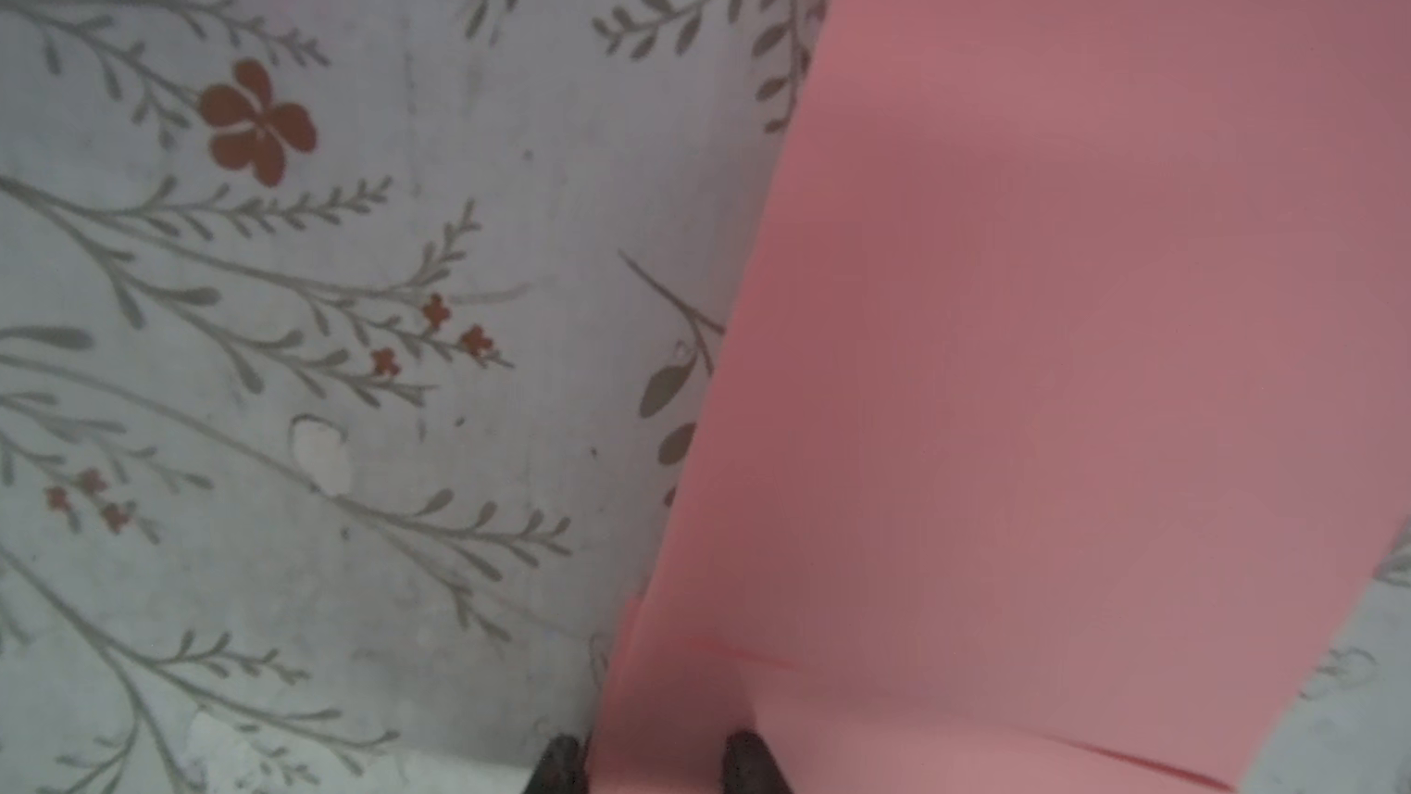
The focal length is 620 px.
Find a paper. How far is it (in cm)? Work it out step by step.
Position in the image: (1076, 348)
Endpoints: (733, 329), (1362, 590)
Span in pixels = √((1362 - 733)² + (590 - 329)²) = 681 px
True span ≈ 9.7 cm
Distance from the camera = focal length × true span / span in pixels = 620 × 9.7 / 681 = 8.8 cm
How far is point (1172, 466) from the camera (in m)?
0.086
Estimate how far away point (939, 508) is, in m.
0.088
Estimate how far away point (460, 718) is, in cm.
9.9
